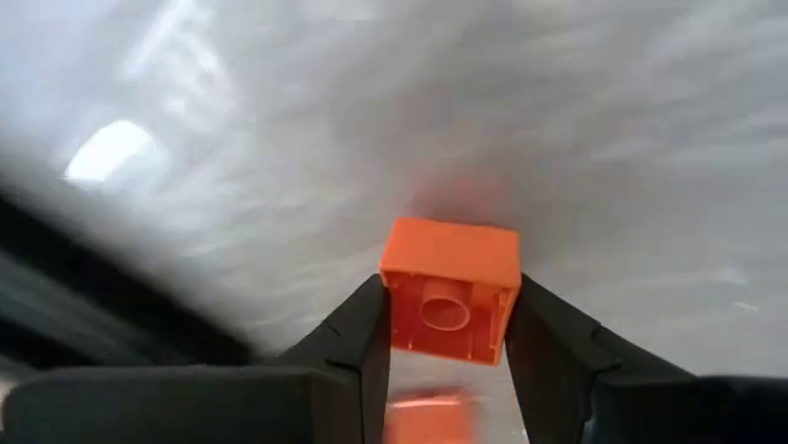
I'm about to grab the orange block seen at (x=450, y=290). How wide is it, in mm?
Approx. 30 millimetres
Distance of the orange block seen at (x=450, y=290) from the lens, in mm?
Approx. 91 millimetres
